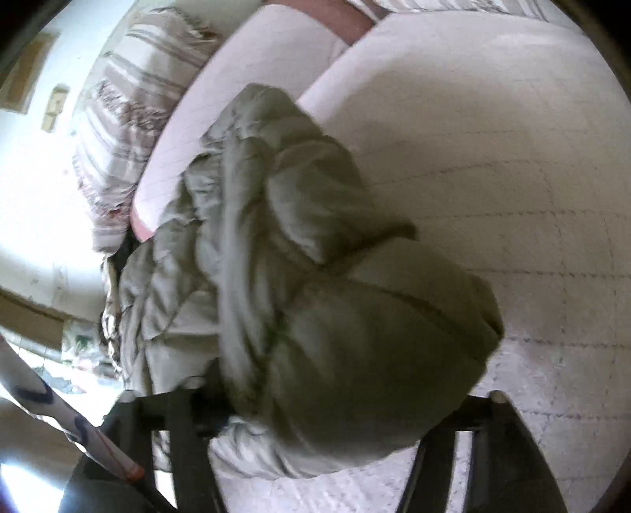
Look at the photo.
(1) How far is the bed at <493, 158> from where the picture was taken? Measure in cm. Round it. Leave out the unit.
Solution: 11
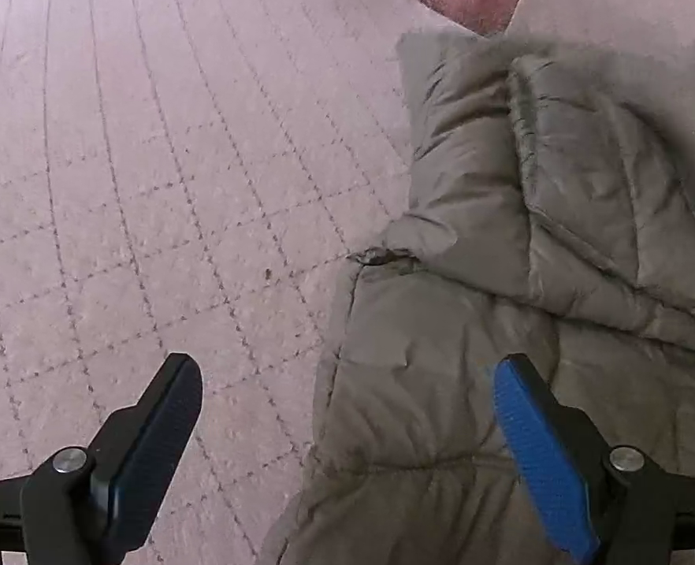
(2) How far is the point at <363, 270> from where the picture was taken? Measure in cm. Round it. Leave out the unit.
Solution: 21
